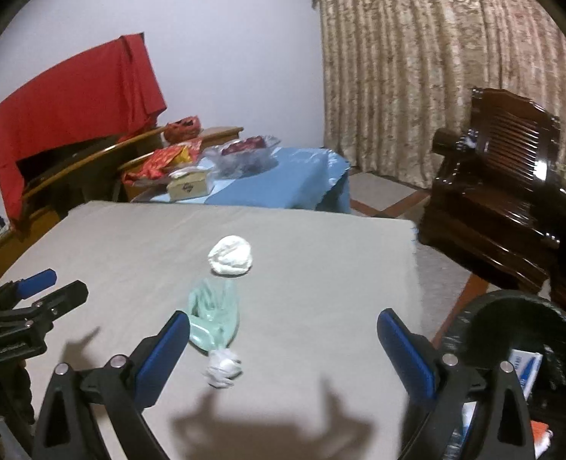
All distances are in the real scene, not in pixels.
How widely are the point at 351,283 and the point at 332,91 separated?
8.013 ft

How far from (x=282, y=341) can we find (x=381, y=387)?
117 millimetres

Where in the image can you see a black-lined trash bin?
(519,328)

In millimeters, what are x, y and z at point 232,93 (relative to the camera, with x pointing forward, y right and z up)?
(1686, -416, 1147)

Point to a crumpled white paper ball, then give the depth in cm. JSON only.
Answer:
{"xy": [230, 255], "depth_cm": 32.2}

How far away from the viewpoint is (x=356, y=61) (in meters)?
1.734

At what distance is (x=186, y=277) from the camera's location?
336 mm

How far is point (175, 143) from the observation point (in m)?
1.303

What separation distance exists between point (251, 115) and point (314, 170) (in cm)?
144.4

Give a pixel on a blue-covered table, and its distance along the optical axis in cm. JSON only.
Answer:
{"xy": [279, 183], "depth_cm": 64.2}

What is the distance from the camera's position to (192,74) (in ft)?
4.634

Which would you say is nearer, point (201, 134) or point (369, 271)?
point (369, 271)

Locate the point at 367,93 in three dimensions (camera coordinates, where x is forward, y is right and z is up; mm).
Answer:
(1823, 778, 1287)

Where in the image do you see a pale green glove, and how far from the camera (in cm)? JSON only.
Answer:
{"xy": [213, 313], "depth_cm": 24.7}

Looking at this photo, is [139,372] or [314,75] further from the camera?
[314,75]

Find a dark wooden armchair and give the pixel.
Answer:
(500, 191)

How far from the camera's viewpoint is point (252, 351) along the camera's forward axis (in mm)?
224

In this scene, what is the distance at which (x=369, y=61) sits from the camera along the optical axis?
1.636 m

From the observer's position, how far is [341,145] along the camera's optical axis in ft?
7.669

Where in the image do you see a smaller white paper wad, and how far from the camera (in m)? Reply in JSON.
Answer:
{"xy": [223, 368], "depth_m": 0.183}

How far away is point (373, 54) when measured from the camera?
156.3cm

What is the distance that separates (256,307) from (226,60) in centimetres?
198.3

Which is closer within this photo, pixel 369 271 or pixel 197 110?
pixel 369 271
